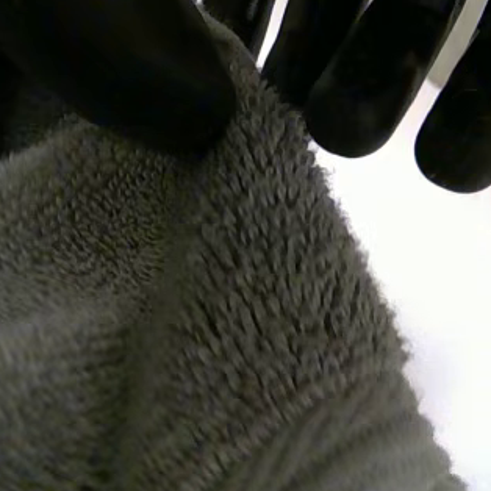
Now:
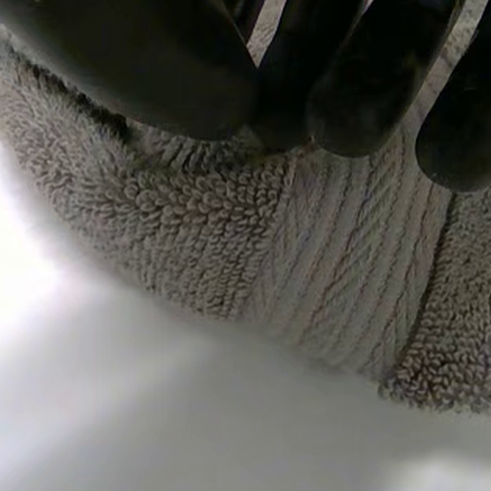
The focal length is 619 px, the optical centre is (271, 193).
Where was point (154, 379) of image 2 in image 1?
out of view
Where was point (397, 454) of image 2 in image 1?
out of view
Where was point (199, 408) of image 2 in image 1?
out of view
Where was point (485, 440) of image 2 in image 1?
out of view
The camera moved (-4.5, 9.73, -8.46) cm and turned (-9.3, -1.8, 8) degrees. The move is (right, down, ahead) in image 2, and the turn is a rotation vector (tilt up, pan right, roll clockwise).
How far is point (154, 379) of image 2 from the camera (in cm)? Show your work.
Same point in image 1: out of view, so can't triangulate
Estimated depth ≈ 14.9 cm
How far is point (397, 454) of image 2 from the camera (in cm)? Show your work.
Same point in image 1: out of view, so can't triangulate
Estimated depth ≈ 15.3 cm
